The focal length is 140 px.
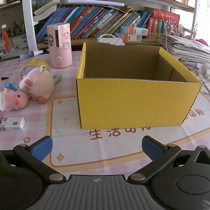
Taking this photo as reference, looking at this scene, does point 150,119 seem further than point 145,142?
Yes

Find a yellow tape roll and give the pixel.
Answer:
(33, 65)

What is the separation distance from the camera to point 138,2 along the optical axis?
68.7 centimetres

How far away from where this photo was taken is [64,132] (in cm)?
26.9

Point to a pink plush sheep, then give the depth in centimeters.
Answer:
(38,83), 29.5 centimeters

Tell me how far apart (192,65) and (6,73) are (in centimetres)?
86.3

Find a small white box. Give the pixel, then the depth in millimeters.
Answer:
(12, 123), 254 millimeters

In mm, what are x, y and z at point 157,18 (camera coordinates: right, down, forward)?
(333, -535, 697)

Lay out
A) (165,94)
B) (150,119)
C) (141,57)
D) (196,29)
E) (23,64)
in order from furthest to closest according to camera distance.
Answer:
1. (196,29)
2. (23,64)
3. (141,57)
4. (150,119)
5. (165,94)

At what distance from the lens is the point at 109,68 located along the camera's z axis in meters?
0.419

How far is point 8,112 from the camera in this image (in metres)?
0.299

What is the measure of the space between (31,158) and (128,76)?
41.3 cm

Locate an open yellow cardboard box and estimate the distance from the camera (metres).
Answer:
[138,101], 0.239 metres

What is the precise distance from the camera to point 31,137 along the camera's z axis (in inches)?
9.90

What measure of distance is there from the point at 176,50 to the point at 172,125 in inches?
16.65

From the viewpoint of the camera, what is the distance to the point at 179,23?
72.2 centimetres

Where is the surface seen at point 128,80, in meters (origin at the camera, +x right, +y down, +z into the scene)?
(0.036, -0.037, 0.209)

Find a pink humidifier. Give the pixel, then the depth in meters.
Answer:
[60, 45], 0.429 meters

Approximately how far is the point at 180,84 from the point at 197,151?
0.175 metres

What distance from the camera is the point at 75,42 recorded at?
643mm

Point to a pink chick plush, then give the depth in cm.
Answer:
[15,99], 28.5 cm

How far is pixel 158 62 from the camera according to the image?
402mm

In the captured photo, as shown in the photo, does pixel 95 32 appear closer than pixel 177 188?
No
